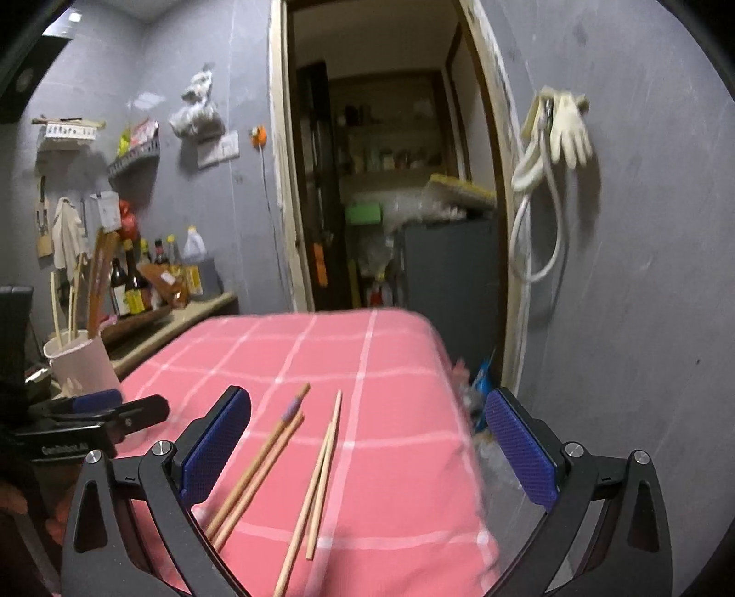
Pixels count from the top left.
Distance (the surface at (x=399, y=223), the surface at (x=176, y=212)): 3.2 ft
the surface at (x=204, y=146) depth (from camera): 2.5 ft
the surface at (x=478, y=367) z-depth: 4.2 ft
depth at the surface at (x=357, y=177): 6.5 ft
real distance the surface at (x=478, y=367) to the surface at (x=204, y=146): 4.9 ft
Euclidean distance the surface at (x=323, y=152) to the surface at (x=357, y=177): 1.7 ft
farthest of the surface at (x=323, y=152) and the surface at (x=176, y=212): The surface at (x=323, y=152)
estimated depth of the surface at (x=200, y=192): 2.7 ft
